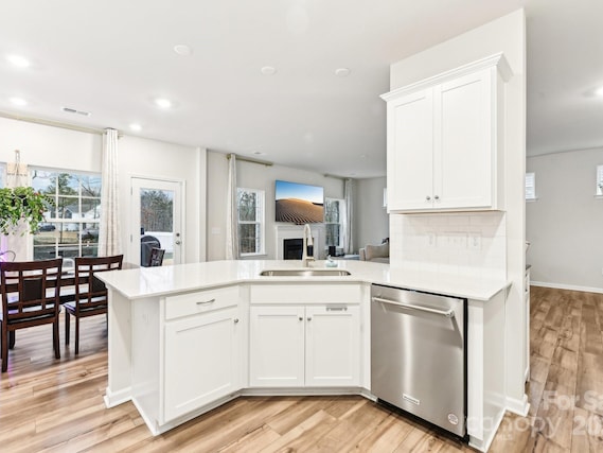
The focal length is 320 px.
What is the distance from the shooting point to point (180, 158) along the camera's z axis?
5.54 metres

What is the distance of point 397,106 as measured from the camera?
91.5 inches

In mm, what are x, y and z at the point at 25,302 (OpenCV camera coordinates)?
(-2365, 656, 2811)

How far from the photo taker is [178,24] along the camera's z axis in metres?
2.26

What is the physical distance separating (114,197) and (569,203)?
7.70 m

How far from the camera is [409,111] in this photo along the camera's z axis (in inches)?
89.2

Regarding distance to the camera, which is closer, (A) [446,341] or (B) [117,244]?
(A) [446,341]

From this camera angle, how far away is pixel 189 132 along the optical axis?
188 inches

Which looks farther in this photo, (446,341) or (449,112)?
(449,112)

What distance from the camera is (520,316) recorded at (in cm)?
203

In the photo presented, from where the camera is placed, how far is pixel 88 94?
11.3 ft

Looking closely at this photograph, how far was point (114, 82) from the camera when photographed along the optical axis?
3.15m

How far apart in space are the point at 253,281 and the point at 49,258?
3768mm

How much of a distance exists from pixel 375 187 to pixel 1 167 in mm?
7617

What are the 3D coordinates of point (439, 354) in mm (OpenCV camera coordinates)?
(780, 725, 1755)

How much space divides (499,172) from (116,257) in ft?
11.4

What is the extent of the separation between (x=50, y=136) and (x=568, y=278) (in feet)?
28.5

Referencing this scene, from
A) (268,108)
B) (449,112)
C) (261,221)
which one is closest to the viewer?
(449,112)

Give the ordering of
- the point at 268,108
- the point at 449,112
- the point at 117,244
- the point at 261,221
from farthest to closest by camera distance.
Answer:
the point at 261,221 > the point at 117,244 > the point at 268,108 > the point at 449,112

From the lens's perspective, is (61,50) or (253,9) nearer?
(253,9)

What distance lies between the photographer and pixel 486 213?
2159 mm

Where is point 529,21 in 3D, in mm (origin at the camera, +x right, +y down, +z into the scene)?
(1596, -1431, 2147)

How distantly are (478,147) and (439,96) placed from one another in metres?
0.46
